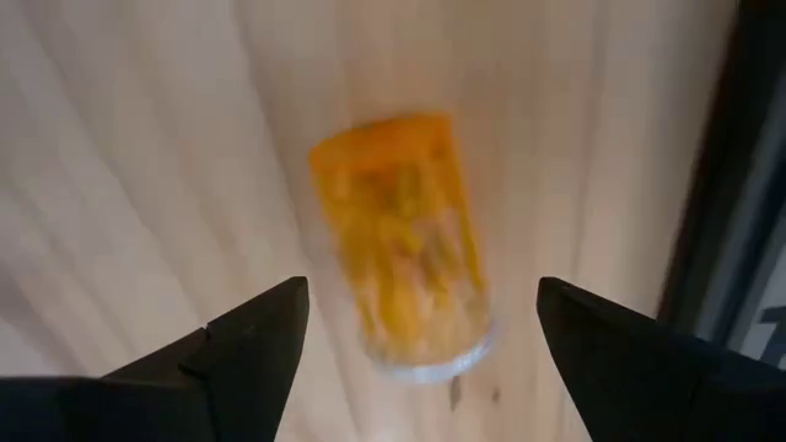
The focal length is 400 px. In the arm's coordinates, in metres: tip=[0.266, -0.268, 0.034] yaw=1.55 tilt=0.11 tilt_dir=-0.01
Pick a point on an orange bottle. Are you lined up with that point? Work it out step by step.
Orange bottle: at (399, 246)
Going straight down, the gripper lands at: (420, 246)
Error right in the picture: about -0.006 m
Error up in the picture: about 0.000 m
Picture right, in the arm's axes = (cos(yaw), sin(yaw)) = (cos(1.55), sin(1.55)) = (0.021, 1.000)
Picture up, in the arm's axes = (-sin(yaw), cos(yaw)) = (-1.000, 0.021)
Move = error right * picture right + error up * picture up = -0.006 * (0.021, 1.000) + 0.000 * (-1.000, 0.021) = (0.000, -0.006) m
Goal = tip + move = (0.266, -0.268) + (0.000, -0.006) = (0.266, -0.274) m
Length of the move = sqrt(0.000^2 + (-0.006)^2) = 0.006 m
Lined up (within 0.02 m)? 0.006 < 0.02, so yes
